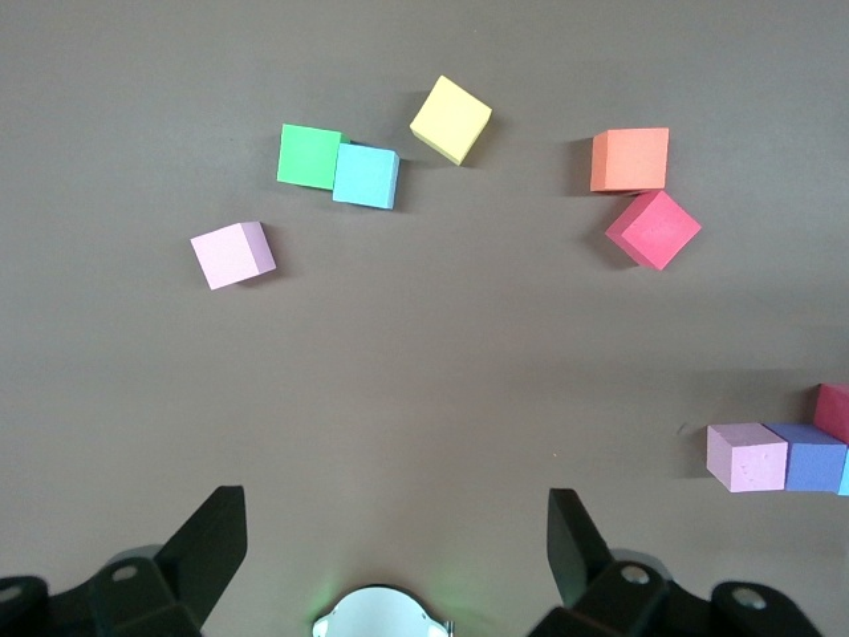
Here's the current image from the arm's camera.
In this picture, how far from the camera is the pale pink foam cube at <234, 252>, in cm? 56.4 cm.
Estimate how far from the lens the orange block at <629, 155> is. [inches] 20.7 in.
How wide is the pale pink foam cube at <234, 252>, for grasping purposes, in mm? 76 mm.
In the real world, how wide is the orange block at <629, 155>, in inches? 2.9 in.
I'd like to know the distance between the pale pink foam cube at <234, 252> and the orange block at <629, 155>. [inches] 17.0 in.
